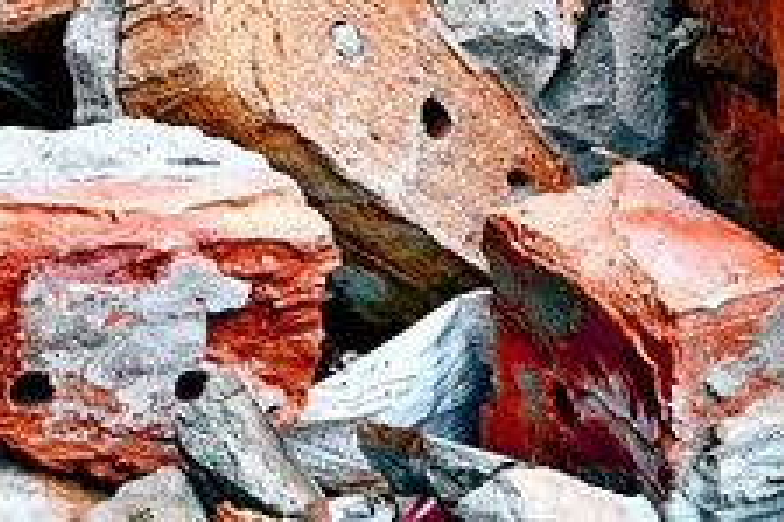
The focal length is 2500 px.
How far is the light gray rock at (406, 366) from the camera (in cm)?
366.0
